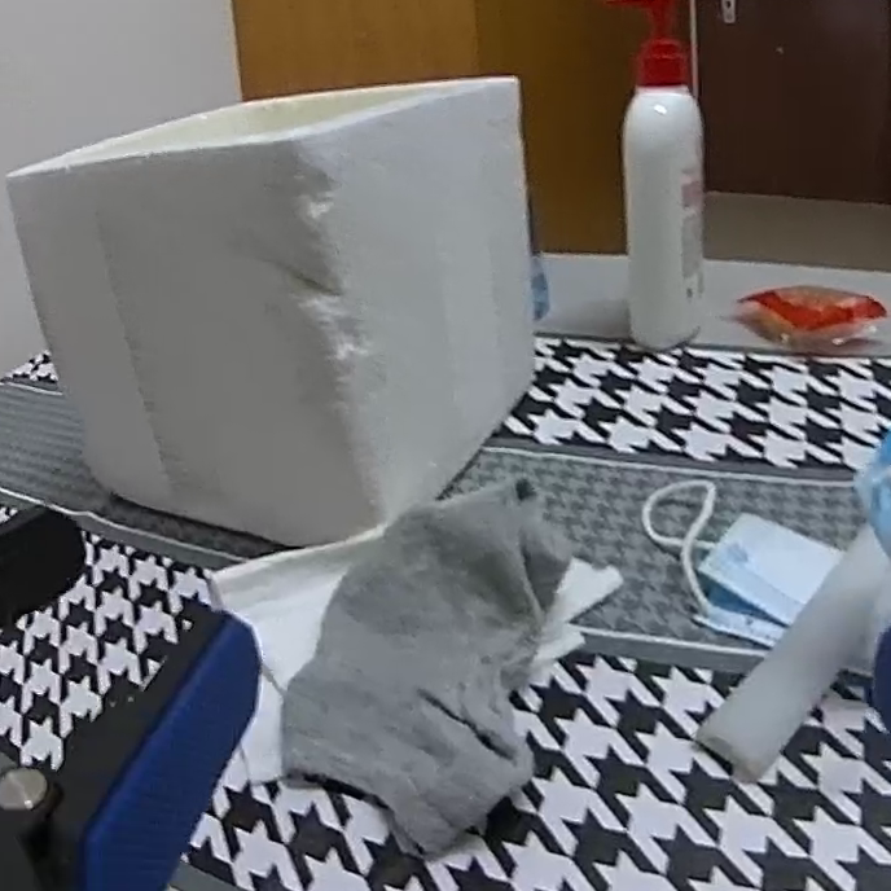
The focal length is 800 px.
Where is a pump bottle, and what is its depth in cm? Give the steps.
Position in the image: (662, 202)
Edges: (621, 172), (702, 166)
Size in the image = √((702 − 621)² + (172 − 166)²) = 81 px
Real size ≈ 4.5 cm
Distance = focal length × real size / size in the image = 800 × 4.5 / 81 = 44.4 cm
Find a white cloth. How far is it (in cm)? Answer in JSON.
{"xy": [271, 597], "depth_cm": 26.0}
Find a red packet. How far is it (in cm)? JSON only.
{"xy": [811, 312], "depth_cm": 43.6}
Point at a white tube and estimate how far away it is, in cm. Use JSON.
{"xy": [789, 667], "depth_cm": 22.2}
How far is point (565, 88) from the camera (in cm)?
193.1
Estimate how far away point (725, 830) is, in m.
0.18
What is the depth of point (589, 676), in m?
0.24
